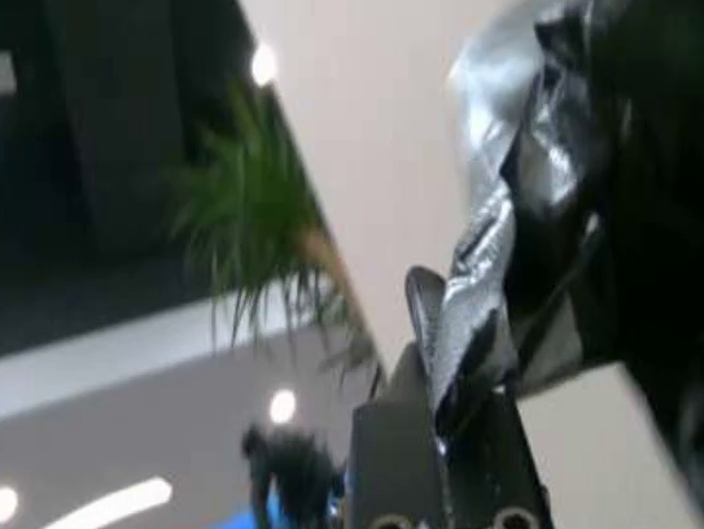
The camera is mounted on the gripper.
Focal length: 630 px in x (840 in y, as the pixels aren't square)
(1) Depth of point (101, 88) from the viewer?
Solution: It's about 11.1 ft away.
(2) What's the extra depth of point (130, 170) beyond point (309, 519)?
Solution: By about 8.0 ft.
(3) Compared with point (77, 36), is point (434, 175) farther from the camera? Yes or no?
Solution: No.
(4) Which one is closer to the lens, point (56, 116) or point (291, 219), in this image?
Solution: Point (291, 219) is closer.
